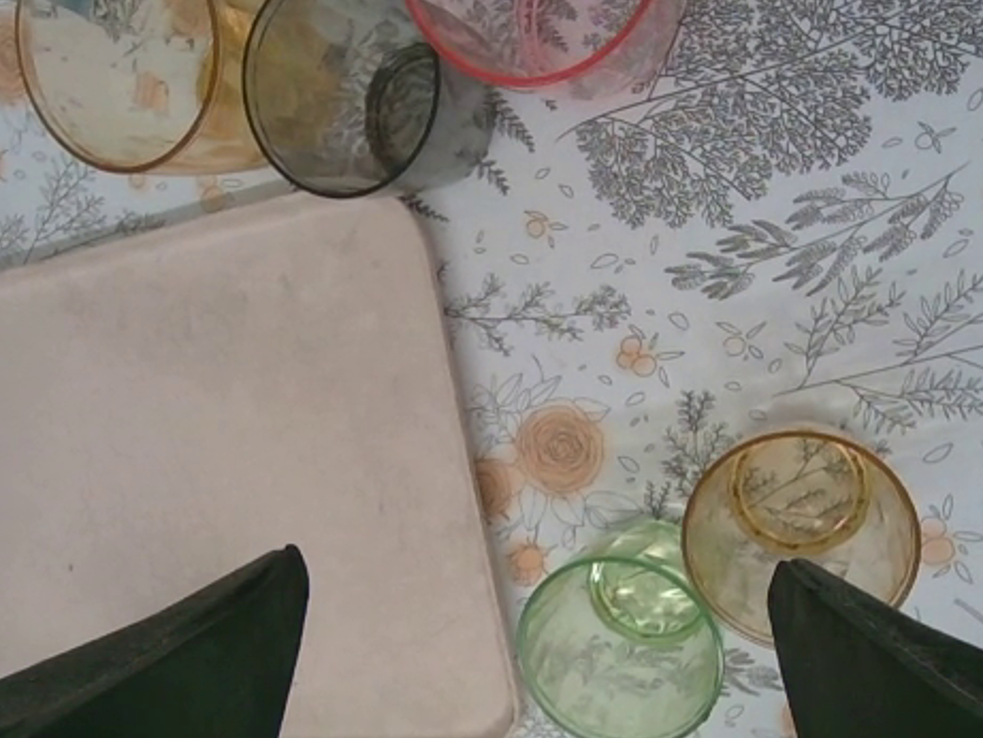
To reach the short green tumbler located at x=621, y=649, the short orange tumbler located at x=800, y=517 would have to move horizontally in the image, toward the left.
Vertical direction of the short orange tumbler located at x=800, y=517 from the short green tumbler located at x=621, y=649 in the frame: up
